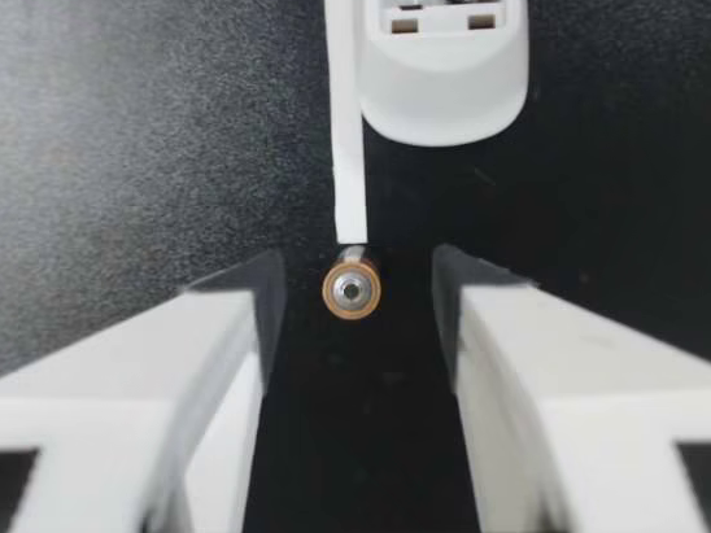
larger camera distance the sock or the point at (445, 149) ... no sock in this image
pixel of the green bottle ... not found
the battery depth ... 0.20 meters
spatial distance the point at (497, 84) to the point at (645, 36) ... 0.05 meters
